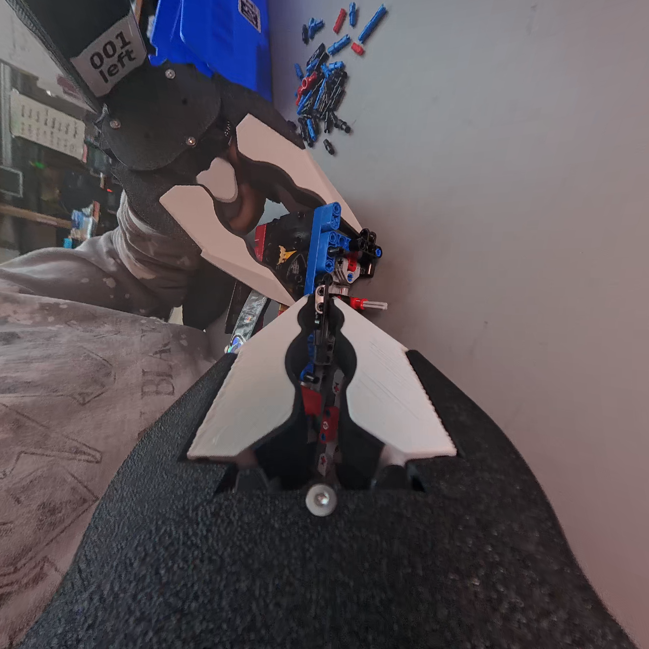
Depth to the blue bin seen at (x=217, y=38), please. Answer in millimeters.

271

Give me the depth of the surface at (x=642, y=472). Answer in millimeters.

90

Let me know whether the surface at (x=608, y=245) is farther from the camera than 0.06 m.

yes

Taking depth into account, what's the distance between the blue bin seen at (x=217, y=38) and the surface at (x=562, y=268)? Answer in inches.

14.5

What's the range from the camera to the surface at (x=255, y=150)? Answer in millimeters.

163

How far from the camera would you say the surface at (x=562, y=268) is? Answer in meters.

0.111

